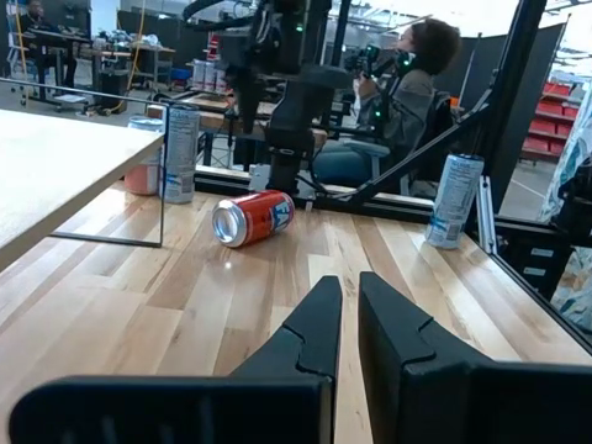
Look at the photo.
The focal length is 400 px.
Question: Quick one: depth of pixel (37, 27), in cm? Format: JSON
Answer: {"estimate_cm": 443.6}

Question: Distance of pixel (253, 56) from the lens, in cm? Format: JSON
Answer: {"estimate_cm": 47.6}

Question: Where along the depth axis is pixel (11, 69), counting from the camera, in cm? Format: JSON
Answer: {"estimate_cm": 467.0}

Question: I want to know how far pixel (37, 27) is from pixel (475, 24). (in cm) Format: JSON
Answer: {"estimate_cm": 485.2}

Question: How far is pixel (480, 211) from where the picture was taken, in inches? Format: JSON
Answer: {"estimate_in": 28.4}

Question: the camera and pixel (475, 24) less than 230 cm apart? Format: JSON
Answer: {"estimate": false}

